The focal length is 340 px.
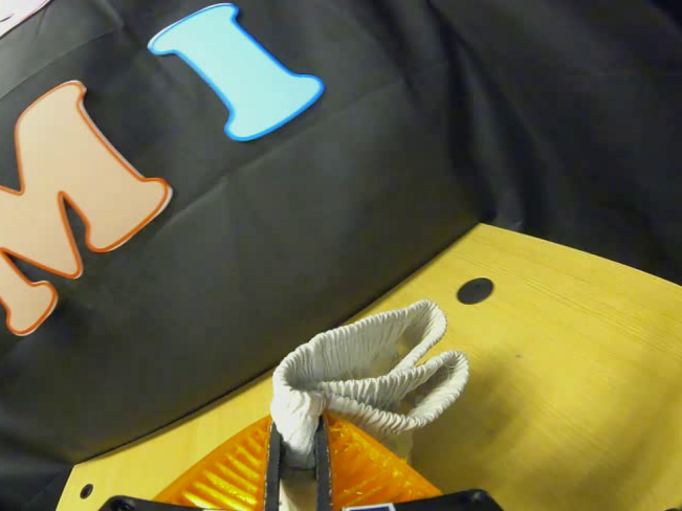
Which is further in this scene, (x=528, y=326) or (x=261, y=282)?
(x=261, y=282)

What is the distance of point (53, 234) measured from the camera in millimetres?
350

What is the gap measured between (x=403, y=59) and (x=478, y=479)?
673mm

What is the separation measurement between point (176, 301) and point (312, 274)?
0.221 m

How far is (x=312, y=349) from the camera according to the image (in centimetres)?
16.3

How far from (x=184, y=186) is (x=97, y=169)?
0.438ft

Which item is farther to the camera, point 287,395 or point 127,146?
point 127,146

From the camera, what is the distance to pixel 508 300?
16.13 inches

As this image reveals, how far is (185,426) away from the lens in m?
0.492

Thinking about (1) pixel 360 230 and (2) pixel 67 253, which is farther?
(1) pixel 360 230

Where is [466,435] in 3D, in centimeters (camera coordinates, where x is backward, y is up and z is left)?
(-26.5, -18.9, -12.8)

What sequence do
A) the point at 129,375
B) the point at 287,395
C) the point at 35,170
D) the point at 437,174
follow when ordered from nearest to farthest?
the point at 287,395, the point at 35,170, the point at 129,375, the point at 437,174

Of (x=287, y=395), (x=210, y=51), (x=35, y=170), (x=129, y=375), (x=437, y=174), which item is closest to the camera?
(x=287, y=395)

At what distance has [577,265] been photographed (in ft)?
1.245

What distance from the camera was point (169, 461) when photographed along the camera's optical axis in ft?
1.326

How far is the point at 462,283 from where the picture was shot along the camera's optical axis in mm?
505

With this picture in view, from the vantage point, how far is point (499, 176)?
63.0cm

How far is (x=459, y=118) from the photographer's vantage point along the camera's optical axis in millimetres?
574

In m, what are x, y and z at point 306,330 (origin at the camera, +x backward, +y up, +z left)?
(-0.567, -0.147, 0.058)

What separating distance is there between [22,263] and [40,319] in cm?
10.9

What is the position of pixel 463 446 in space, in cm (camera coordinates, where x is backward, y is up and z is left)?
(-25.4, -19.7, -12.3)

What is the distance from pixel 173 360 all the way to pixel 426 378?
0.468 m

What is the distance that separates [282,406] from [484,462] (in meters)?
0.234
